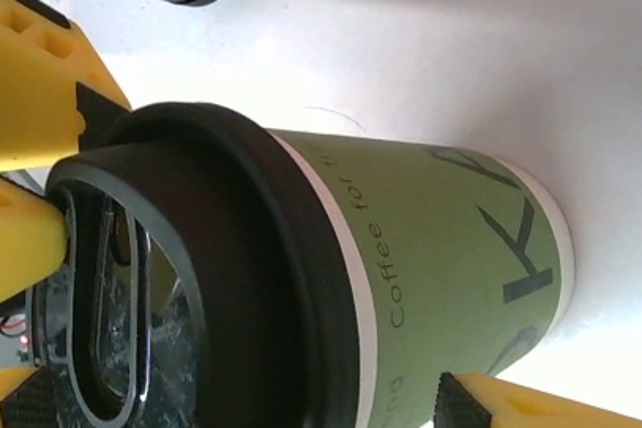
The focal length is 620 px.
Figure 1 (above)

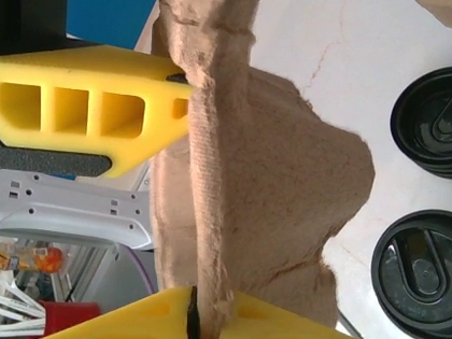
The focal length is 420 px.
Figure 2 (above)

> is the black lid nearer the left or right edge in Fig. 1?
Left.
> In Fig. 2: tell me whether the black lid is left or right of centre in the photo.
Right.
